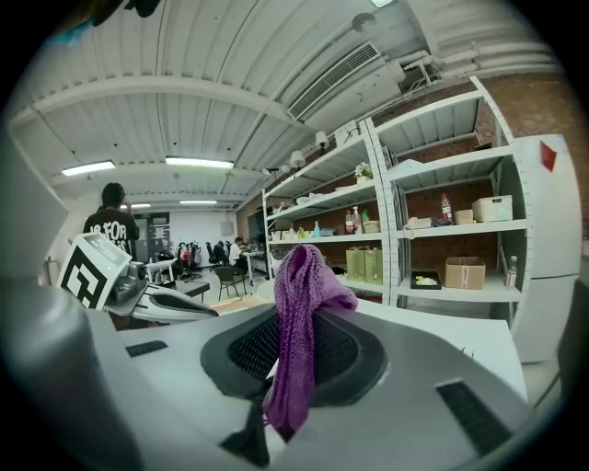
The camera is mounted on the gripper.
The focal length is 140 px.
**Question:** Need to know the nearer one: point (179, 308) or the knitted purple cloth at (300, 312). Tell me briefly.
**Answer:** Looks like the knitted purple cloth at (300, 312).

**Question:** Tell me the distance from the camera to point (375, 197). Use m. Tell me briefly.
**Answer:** About 1.49 m from the camera.

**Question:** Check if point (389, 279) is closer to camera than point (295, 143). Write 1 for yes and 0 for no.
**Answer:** 1

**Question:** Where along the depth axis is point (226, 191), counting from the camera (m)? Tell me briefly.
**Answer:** Roughly 4.51 m from the viewpoint.

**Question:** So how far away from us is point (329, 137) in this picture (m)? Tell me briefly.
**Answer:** 1.84 m, roughly.

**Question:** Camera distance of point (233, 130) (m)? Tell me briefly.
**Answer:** Approximately 1.87 m.

